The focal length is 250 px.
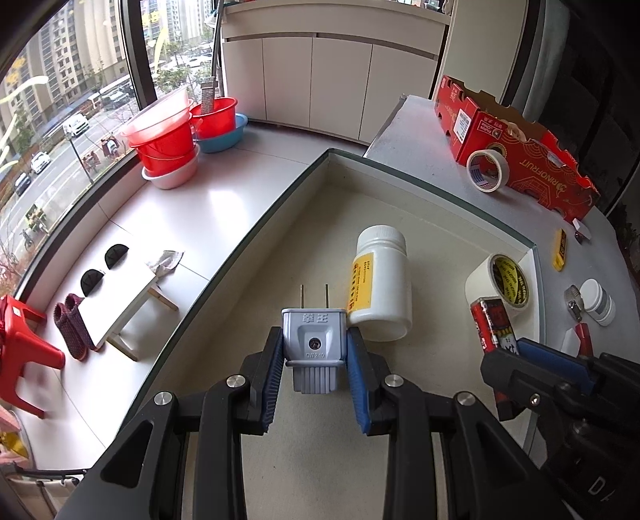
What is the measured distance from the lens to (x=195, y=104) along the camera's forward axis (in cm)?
108.7

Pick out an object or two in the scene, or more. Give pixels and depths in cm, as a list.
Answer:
- white bottle (381, 284): 11.8 cm
- cream tray (420, 187): 17.7 cm
- grey two-pin plug (314, 340): 11.2 cm

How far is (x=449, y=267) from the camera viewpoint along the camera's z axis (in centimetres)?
17.1

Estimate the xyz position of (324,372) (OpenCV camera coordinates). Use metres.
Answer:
(0.005, 0.045, 0.106)

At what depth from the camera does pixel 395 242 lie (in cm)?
13.5

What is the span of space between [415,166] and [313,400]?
0.261 meters

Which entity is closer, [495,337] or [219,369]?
[495,337]

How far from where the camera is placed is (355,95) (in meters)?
0.932

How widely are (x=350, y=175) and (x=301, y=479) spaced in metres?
0.221

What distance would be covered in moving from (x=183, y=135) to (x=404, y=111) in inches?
38.32

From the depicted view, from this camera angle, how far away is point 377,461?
0.101 m

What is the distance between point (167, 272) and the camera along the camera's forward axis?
0.785 meters

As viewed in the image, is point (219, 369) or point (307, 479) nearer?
point (307, 479)

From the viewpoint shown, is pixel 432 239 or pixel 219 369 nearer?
pixel 219 369

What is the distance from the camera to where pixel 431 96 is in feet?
2.530

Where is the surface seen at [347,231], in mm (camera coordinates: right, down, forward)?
(26, -32, 184)

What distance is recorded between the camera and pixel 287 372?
0.412 feet

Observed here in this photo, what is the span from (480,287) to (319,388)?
0.123 meters
